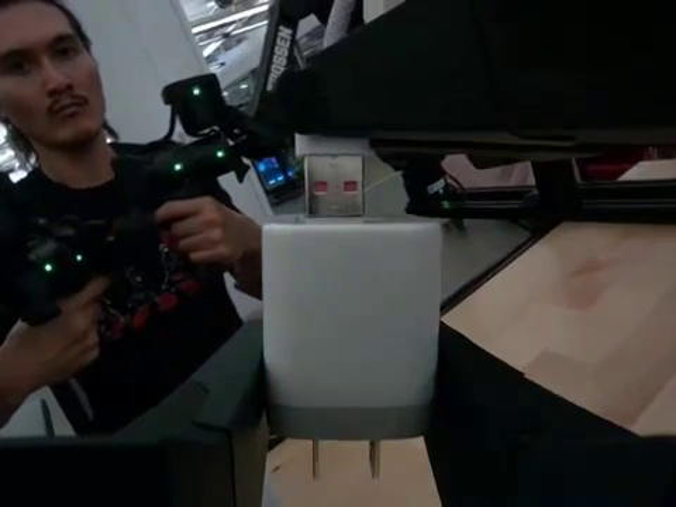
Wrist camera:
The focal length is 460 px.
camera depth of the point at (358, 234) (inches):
3.1
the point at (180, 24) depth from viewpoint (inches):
87.2
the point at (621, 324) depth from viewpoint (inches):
15.3
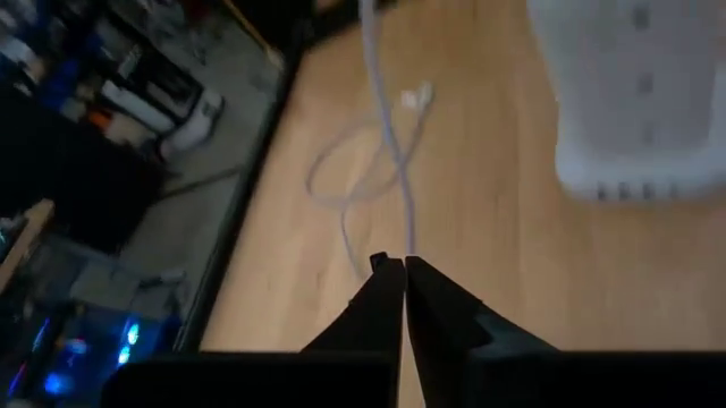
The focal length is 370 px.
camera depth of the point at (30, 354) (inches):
60.3
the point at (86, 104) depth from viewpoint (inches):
117.6
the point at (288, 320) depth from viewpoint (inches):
14.1
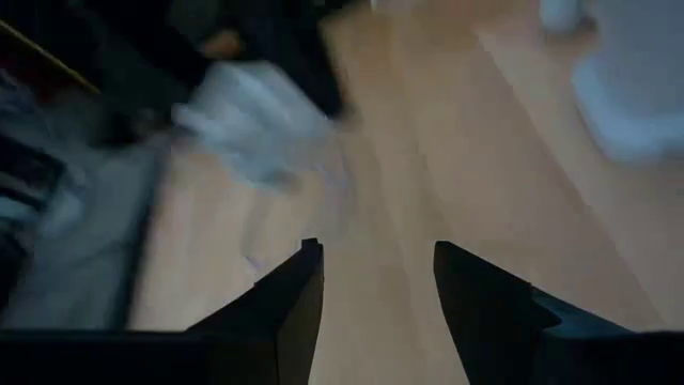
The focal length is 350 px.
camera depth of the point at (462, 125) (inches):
12.5
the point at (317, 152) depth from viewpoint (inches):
15.6
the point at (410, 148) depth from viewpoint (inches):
13.1
